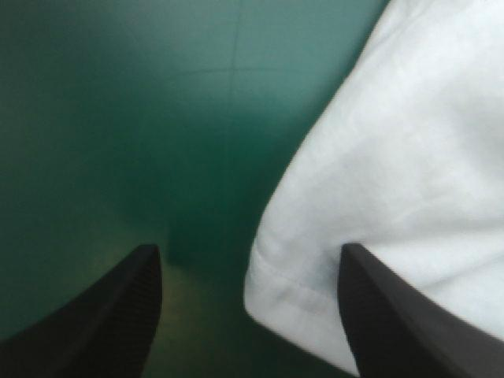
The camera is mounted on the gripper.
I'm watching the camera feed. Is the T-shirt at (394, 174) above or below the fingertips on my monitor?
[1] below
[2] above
2
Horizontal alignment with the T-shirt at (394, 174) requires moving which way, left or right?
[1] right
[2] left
1
